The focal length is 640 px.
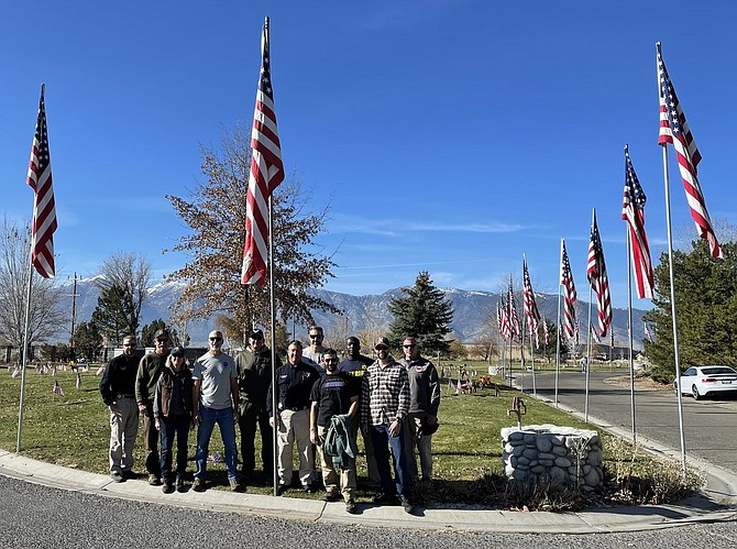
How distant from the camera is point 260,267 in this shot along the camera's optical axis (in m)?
8.73

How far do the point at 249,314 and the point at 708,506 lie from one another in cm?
1802

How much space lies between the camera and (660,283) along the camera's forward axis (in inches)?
1449

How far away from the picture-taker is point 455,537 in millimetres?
6727

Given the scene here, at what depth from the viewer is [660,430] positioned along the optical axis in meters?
16.0

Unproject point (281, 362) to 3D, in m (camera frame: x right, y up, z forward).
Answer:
(-1.82, -1.83, 13.36)

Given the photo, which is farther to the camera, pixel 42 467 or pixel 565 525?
pixel 42 467

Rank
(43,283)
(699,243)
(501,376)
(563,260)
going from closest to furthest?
(563,260) < (699,243) < (501,376) < (43,283)

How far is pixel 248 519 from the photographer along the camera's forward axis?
7234mm

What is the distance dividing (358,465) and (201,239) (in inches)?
666

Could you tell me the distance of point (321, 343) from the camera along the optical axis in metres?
9.76

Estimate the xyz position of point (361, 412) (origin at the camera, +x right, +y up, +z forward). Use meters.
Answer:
(-0.09, -1.72, 8.05)

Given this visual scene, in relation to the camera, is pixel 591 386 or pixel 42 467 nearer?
pixel 42 467

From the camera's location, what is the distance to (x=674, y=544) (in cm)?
656

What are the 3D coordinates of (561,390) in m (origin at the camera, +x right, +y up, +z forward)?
(10.23, -6.12, 34.06)

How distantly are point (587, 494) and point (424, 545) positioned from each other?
278 cm

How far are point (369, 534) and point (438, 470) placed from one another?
3167mm

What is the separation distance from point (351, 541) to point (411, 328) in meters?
37.2

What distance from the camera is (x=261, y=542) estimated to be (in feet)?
21.1

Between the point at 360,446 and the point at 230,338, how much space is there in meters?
49.1

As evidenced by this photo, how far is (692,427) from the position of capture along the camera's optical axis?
16859mm

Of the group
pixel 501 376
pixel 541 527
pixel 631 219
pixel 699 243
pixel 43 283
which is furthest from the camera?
pixel 43 283
